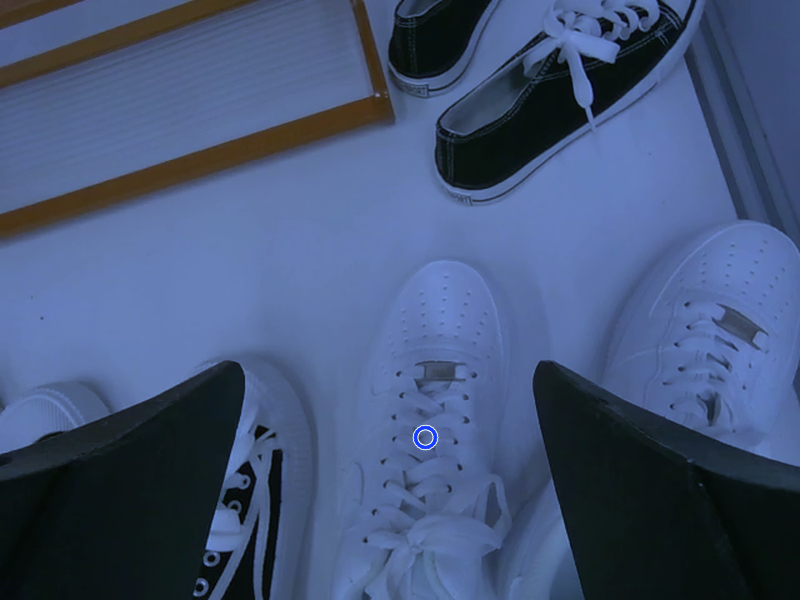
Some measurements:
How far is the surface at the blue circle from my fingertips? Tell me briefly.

11.3 cm, roughly.

